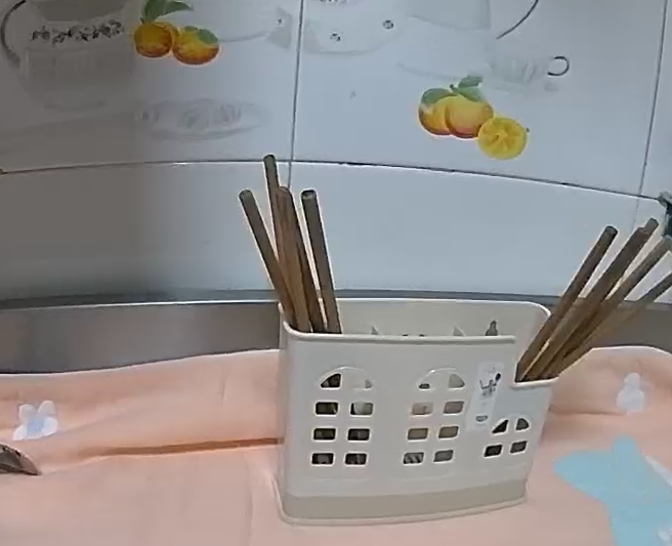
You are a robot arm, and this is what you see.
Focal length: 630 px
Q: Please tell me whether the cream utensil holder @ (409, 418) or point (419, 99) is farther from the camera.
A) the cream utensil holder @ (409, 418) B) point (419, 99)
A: B
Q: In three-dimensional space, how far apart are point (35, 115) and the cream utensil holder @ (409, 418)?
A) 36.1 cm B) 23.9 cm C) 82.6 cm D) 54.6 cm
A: A
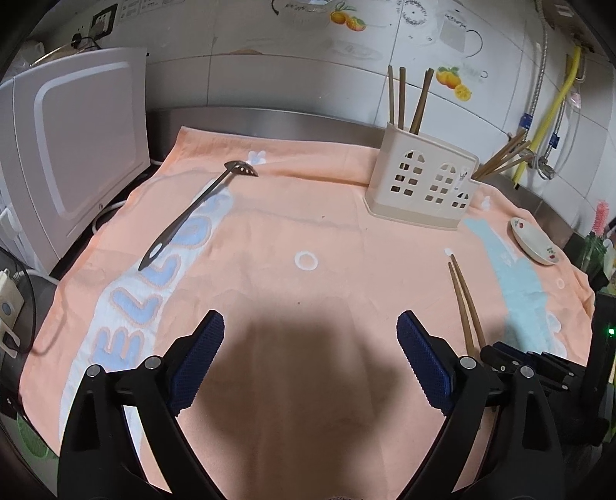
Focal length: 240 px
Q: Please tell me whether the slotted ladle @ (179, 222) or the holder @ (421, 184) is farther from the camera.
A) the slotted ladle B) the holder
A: B
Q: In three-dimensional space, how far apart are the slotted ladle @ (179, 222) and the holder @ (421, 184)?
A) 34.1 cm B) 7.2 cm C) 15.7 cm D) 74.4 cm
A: A
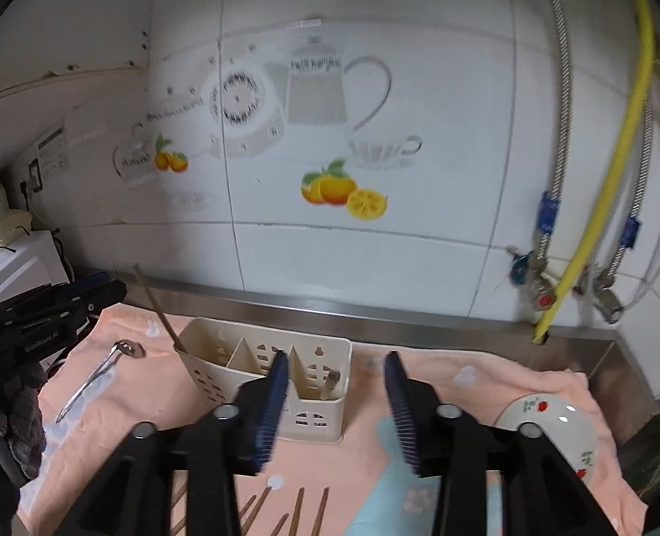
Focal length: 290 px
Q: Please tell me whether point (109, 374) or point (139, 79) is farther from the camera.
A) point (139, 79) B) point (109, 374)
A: B
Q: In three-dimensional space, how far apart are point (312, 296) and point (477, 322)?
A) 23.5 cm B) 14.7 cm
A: A
